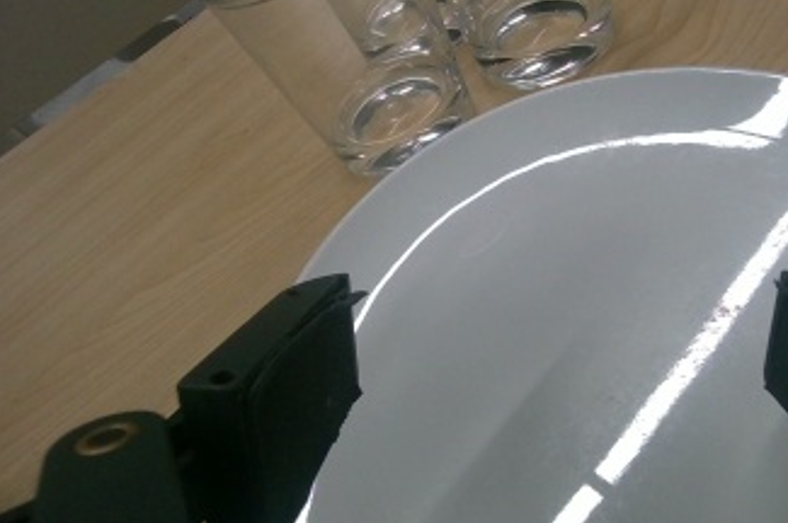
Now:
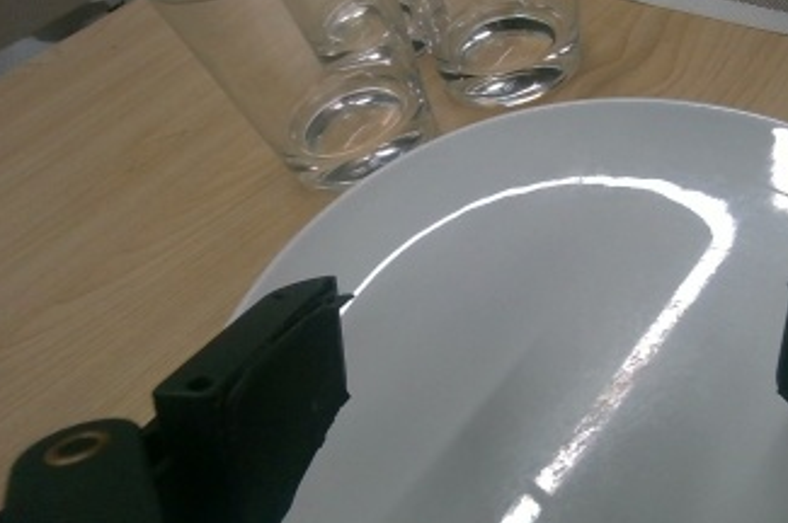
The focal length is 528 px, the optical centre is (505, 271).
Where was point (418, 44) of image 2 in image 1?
[454, 33]
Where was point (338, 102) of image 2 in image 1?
[382, 93]
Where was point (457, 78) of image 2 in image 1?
[492, 63]
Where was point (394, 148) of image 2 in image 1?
[434, 133]
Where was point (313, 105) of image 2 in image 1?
[360, 97]
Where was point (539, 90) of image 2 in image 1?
[573, 69]
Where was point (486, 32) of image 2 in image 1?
[520, 16]
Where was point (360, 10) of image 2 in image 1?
[399, 5]
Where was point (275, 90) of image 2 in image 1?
[324, 85]
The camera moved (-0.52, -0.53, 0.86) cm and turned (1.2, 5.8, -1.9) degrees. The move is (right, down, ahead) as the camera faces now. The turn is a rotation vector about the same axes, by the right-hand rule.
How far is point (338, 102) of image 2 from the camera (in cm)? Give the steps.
Same point in image 1: (382, 93)
Lens distortion: small
Without the rotation = (382, 93) rotated by (-1.2, -5.8, 1.9) degrees = (331, 95)
Disparity in x = 331 - 338 = -7 px, too small to triangulate
Depth by eye ≈ 17.8 cm
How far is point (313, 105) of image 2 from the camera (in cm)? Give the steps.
Same point in image 1: (360, 97)
Lens distortion: small
Without the rotation = (360, 97) rotated by (-1.2, -5.8, 1.9) degrees = (308, 98)
Disparity in y = 98 - 105 = -7 px, too small to triangulate
Depth by eye ≈ 17.6 cm
